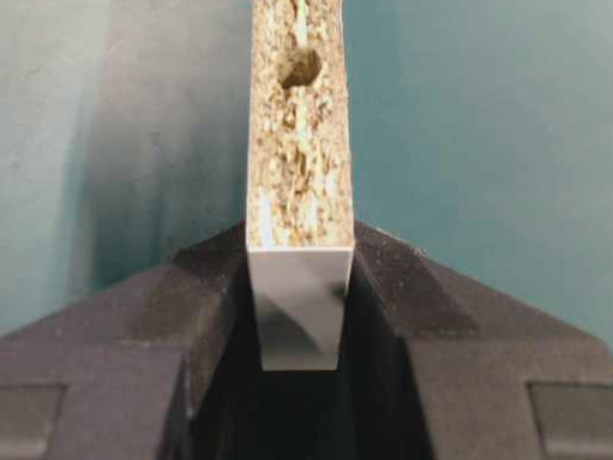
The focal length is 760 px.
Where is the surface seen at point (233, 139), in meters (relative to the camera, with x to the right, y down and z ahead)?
(-0.019, -0.024, 0.202)

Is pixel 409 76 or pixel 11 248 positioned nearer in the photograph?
pixel 11 248

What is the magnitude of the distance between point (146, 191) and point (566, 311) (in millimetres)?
107

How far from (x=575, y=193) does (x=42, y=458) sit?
0.517 feet

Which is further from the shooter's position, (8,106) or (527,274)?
(8,106)

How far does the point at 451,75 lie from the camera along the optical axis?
0.213 meters

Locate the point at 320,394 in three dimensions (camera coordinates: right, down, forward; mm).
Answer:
(3, 37, 171)

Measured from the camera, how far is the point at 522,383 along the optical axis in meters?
0.083

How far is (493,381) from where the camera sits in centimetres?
8.3

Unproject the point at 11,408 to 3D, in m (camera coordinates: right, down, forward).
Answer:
(-0.030, 0.018, 0.078)

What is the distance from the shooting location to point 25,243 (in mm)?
187

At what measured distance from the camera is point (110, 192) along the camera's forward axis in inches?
7.66

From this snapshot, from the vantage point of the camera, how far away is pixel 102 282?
0.183 m

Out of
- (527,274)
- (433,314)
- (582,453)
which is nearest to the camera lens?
(582,453)

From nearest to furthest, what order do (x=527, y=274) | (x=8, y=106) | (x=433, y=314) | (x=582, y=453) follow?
1. (x=582, y=453)
2. (x=433, y=314)
3. (x=527, y=274)
4. (x=8, y=106)

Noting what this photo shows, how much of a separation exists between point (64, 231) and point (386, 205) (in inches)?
3.20

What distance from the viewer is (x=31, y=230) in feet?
0.621

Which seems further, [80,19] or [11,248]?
[80,19]

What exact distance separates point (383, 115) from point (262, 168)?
8.9cm

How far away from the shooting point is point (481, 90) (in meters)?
0.210

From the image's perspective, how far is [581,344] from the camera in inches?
3.48

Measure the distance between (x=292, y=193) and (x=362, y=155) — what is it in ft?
0.268

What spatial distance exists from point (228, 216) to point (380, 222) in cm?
3.8
